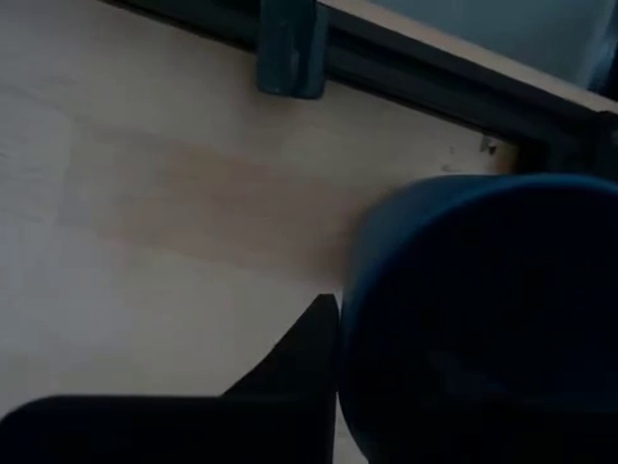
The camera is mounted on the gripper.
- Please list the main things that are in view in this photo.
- The photo shows a dark blue round container, a pale wooden surface, a dark rail with a dark bracket-like piece attached, and black gripper parts along the bottom edge.
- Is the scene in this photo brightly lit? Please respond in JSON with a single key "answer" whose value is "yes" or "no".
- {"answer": "no"}
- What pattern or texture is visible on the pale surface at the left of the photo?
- Wood grain
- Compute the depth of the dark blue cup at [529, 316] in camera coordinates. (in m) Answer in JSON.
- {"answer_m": 0.125}
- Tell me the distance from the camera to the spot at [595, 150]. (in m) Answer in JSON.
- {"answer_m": 0.205}
